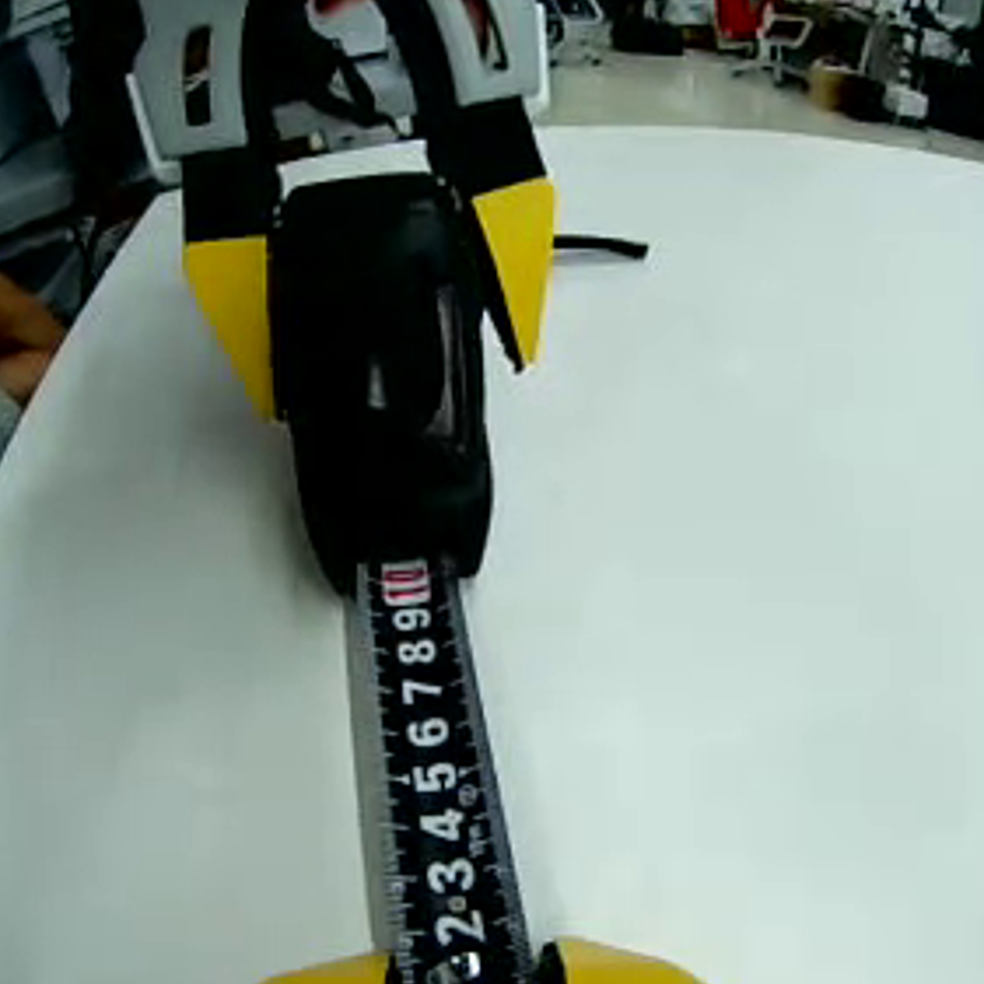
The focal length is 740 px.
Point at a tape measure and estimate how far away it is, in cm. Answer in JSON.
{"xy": [442, 866], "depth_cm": 12.3}
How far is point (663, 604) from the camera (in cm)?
17.6
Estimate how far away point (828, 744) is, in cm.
14.9
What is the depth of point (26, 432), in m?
0.248
